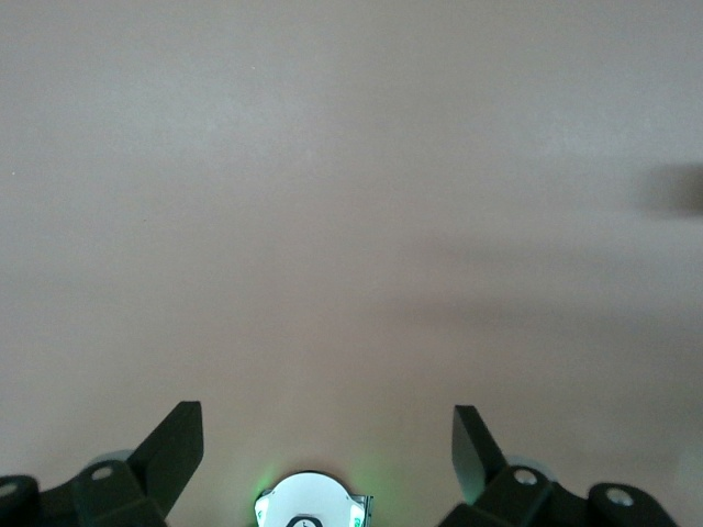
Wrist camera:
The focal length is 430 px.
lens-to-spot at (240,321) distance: 667 mm
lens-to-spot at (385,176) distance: 617 mm
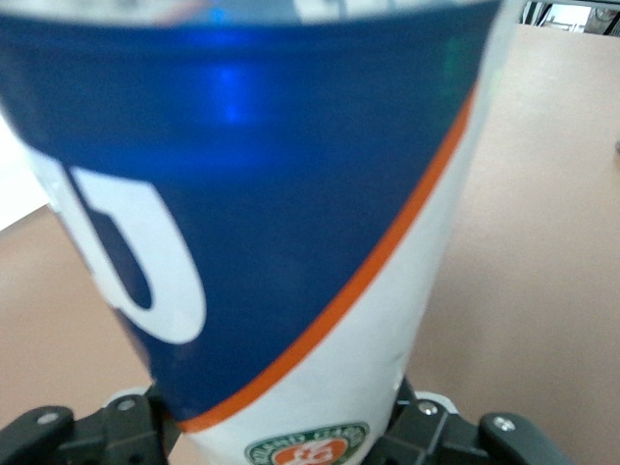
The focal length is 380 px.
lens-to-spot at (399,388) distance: 123 mm
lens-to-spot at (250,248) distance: 72 mm
